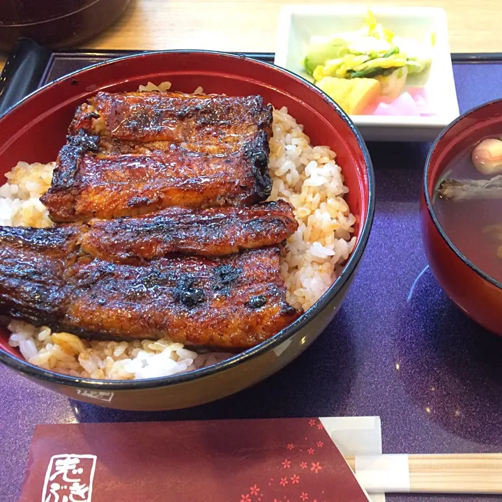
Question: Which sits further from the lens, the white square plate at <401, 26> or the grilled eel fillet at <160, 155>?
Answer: the white square plate

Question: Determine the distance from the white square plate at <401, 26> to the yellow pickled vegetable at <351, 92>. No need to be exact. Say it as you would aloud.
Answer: seven centimetres

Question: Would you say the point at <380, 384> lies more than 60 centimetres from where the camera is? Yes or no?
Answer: no

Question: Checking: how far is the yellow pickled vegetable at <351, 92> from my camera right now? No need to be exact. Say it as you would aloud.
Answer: thirty-seven centimetres

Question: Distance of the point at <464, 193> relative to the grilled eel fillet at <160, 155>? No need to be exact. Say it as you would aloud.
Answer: thirteen centimetres

